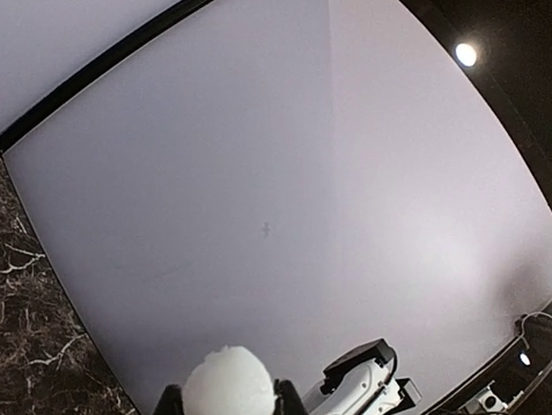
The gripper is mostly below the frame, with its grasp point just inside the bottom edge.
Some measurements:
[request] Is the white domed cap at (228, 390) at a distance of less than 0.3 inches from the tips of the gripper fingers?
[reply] No
